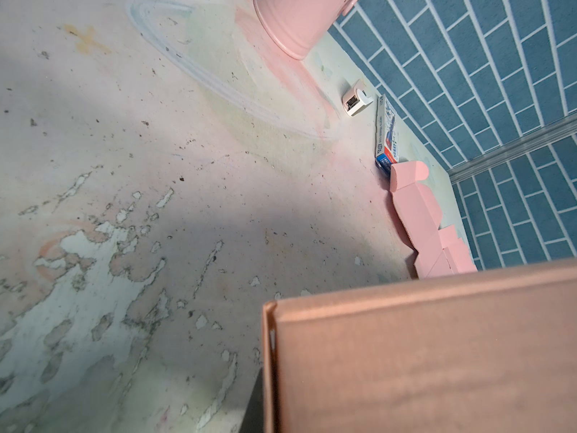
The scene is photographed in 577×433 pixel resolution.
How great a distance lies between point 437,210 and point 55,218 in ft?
1.90

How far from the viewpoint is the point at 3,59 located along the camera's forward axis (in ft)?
0.41

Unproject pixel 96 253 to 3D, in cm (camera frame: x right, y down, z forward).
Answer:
(-10.1, 1.8, 12.1)

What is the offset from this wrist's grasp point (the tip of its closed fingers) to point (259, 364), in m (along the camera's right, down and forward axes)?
(-0.014, 0.037, 0.069)

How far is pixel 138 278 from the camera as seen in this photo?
0.426ft

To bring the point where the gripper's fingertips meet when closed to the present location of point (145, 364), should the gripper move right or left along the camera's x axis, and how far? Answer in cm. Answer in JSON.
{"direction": "left", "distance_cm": 6.9}

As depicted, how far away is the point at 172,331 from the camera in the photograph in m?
0.13

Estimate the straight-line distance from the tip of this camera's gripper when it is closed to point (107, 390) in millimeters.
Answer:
84

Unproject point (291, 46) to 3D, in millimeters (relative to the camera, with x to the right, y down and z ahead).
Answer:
(3, -202, 329)

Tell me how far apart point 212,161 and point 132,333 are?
0.12m

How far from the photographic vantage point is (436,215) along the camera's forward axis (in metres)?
0.51

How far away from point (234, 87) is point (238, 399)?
0.801ft

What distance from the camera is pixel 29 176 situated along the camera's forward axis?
115 mm

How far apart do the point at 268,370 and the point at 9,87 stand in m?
0.18

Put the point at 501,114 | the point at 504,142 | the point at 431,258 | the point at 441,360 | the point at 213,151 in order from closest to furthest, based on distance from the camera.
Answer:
the point at 441,360 → the point at 213,151 → the point at 431,258 → the point at 501,114 → the point at 504,142

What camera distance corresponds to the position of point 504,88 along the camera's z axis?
1.982ft

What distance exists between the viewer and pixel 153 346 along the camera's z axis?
123 mm

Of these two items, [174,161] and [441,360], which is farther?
[174,161]

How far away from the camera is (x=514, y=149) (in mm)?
734

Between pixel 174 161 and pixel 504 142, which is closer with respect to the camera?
pixel 174 161

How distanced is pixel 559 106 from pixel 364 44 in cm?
51.6

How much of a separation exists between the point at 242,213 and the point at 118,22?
15.5cm

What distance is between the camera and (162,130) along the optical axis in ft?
0.57

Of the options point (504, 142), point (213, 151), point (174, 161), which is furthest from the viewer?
point (504, 142)

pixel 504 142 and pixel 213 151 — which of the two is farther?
pixel 504 142

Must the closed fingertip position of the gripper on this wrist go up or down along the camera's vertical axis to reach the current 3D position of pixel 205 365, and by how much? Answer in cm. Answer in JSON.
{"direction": "down", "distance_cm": 2.5}

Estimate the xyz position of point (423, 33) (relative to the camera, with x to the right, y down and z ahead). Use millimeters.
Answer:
(257, -326, 511)
